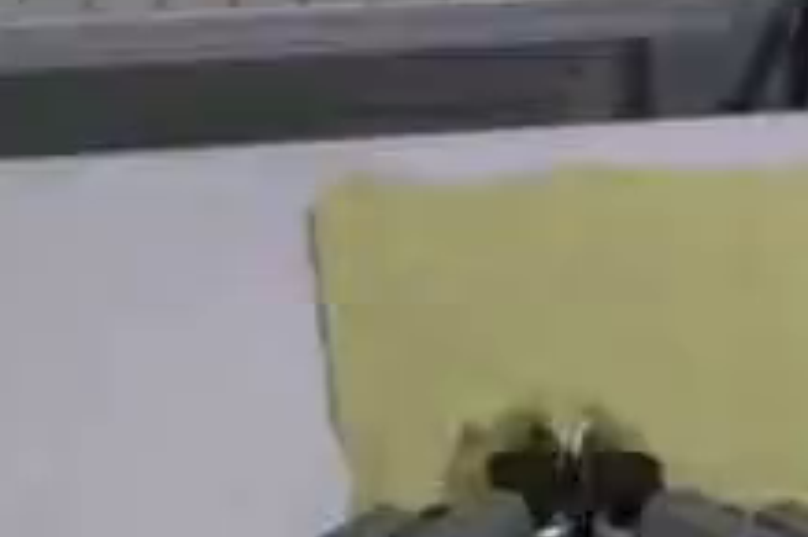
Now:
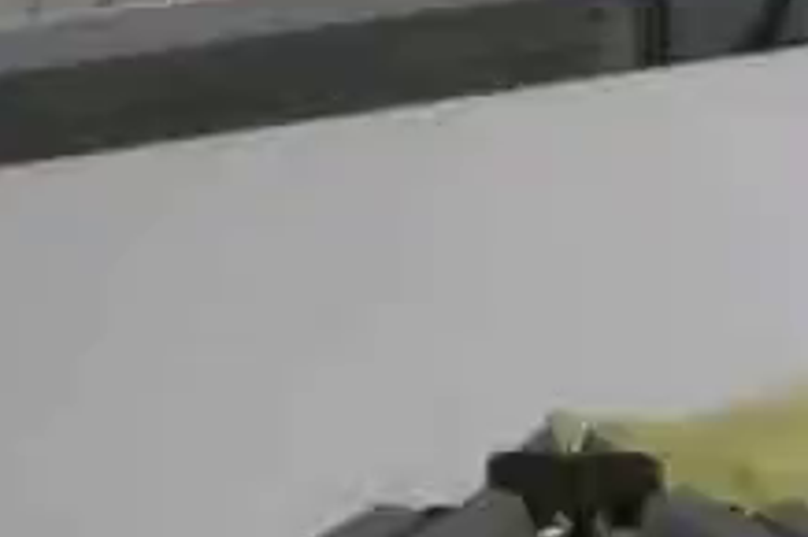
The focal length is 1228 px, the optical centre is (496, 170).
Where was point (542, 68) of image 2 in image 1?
[519, 115]
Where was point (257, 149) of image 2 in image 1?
[201, 169]
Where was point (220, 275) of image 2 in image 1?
[143, 290]
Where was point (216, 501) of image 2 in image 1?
[100, 512]
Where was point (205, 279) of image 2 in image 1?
[128, 292]
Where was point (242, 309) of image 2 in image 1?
[159, 324]
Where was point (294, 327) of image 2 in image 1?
[207, 347]
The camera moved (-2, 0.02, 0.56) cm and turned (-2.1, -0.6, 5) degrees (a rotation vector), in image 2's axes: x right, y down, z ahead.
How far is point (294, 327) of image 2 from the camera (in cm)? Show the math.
Same point in image 1: (207, 347)
Lens distortion: small
Corrected for the turn = (207, 347) rotated by (2.1, 0.6, -5) degrees = (236, 325)
Shift in x = 236 - 294 = -58 px
Pixels from centre = 236 - 496 = -260 px
Depth = (focal length · move right - pixels from centre · move ahead) / shift = (1228 · (-2) - (-260) · 0.56) / (-58) = (-2456 - (-145.6)) / (-58) = -2310.4 / (-58) = 39.8 cm
